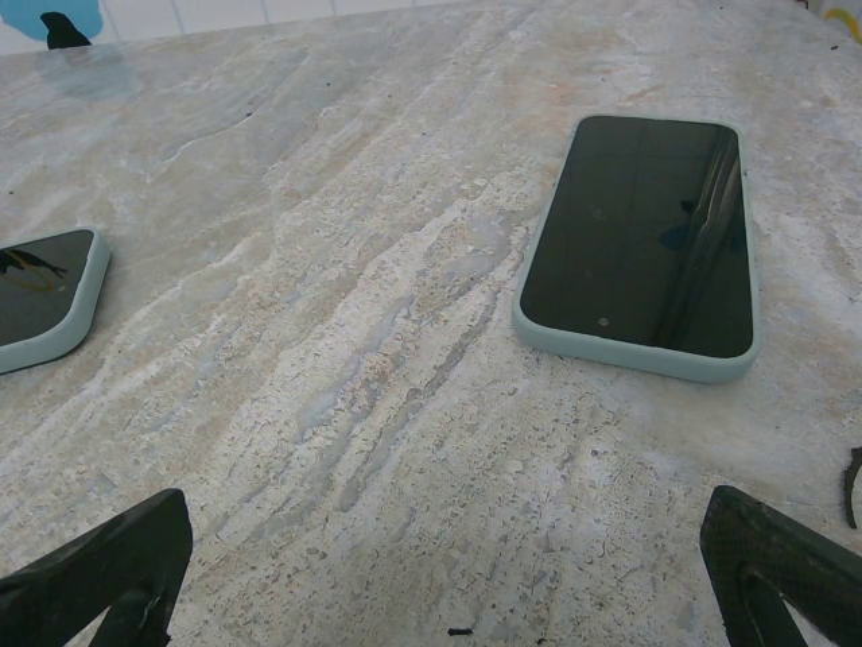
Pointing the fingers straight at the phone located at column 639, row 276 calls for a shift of sixty-four millimetres right and ten millimetres up.
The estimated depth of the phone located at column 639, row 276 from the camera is one hundred seventy-five millimetres.
